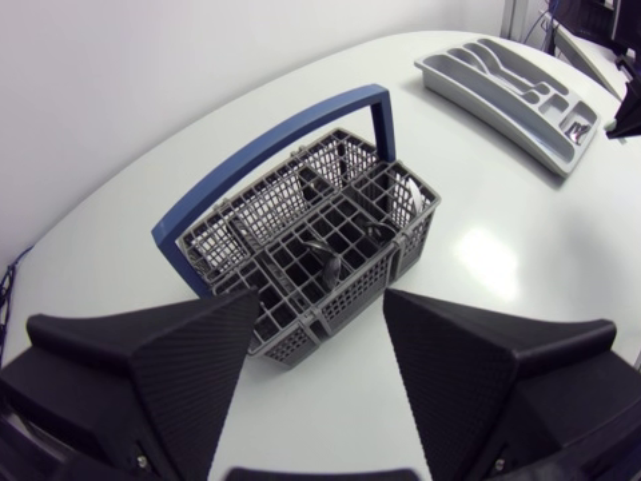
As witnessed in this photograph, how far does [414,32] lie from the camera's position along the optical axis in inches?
27.04

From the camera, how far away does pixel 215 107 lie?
608mm

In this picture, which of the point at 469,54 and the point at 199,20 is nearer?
the point at 199,20

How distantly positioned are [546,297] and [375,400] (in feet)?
0.817

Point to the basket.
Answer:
(306,241)

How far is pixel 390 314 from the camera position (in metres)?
0.100

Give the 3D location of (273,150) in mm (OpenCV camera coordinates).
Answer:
(-31, -58, 188)

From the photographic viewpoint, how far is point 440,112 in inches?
19.39

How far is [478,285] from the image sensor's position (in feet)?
1.093

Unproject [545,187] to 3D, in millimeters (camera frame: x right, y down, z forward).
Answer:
(360, -77, 382)

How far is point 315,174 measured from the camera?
299mm

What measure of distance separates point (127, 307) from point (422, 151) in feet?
1.713

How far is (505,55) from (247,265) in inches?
29.16

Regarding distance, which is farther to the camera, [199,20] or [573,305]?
[199,20]

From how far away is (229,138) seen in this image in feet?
1.758

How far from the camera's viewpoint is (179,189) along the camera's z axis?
48.9cm

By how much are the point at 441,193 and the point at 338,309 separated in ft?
0.790

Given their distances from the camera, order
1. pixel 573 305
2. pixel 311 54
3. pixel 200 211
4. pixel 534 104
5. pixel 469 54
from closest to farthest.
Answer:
pixel 200 211, pixel 573 305, pixel 534 104, pixel 469 54, pixel 311 54
